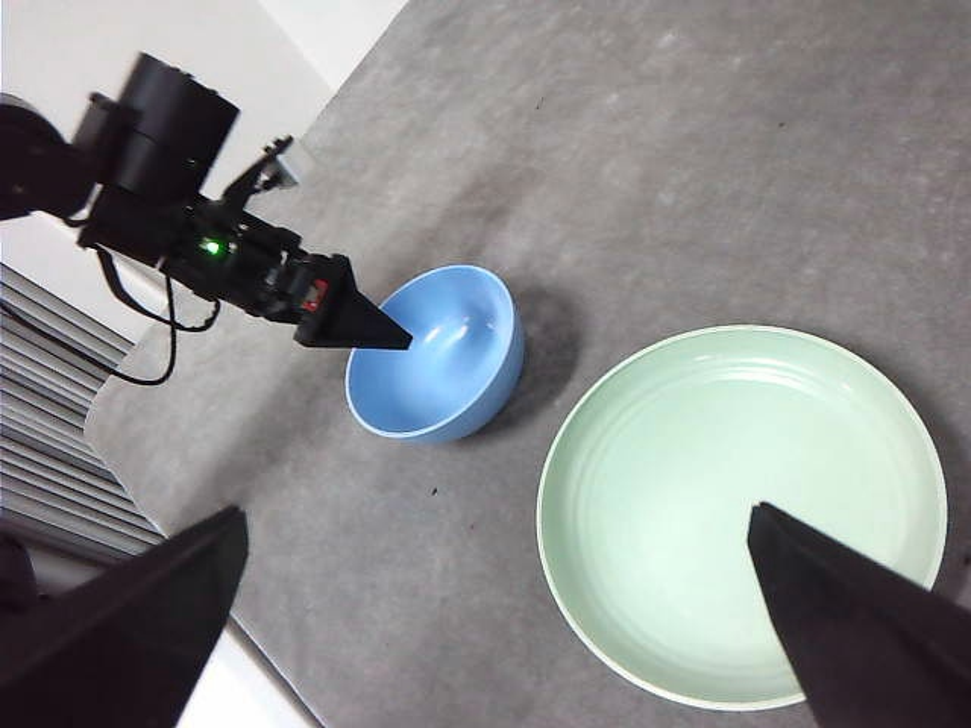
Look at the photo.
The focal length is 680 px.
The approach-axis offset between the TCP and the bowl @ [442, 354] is 385 mm.
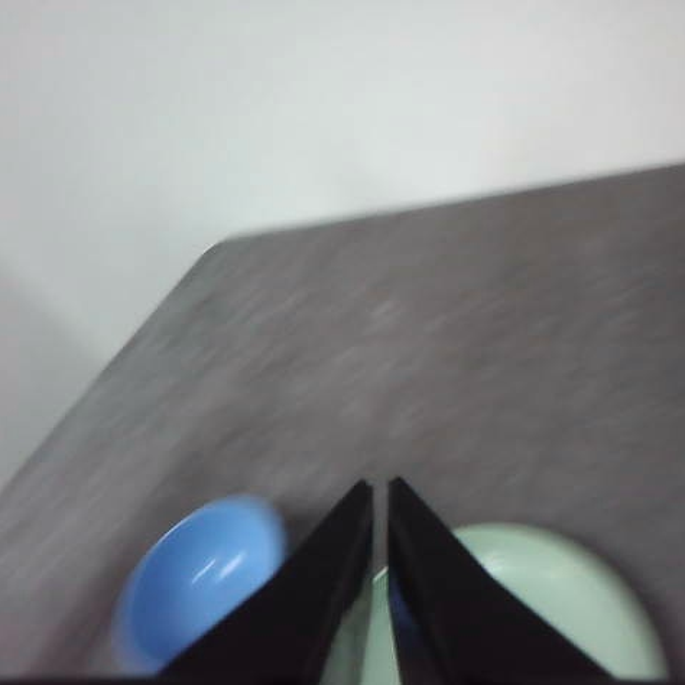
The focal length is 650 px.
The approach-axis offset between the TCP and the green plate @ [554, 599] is 214 mm.
